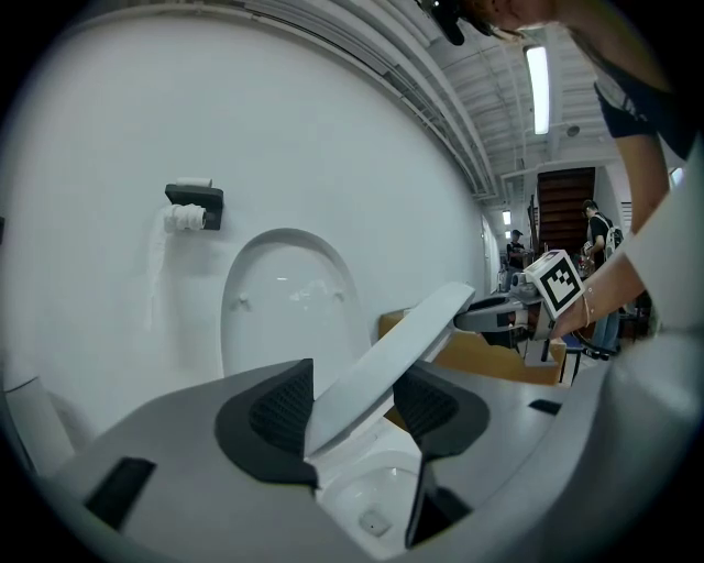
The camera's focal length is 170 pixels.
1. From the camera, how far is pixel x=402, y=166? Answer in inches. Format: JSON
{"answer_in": 41.7}
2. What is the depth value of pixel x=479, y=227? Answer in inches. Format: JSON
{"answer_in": 113.3}
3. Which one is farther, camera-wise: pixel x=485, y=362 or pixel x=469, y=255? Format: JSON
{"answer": "pixel x=469, y=255"}
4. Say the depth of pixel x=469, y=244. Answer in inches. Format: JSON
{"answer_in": 86.3}
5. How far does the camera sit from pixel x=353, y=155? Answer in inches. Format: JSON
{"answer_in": 30.2}
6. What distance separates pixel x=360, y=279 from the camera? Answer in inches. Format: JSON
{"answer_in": 31.3}
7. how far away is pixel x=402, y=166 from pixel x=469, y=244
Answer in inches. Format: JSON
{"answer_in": 72.0}
